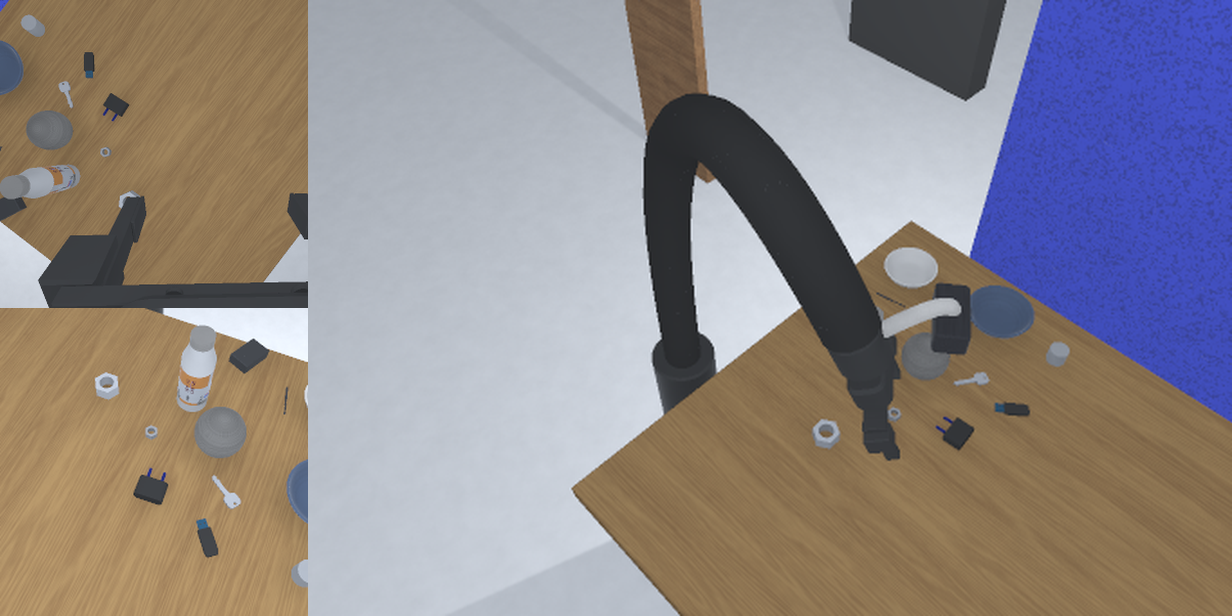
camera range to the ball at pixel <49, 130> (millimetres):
387
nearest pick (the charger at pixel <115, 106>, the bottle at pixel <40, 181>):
bottle
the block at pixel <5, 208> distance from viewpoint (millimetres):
454
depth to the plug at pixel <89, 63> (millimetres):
431
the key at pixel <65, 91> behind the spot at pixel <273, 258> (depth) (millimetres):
71
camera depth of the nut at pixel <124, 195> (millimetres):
411
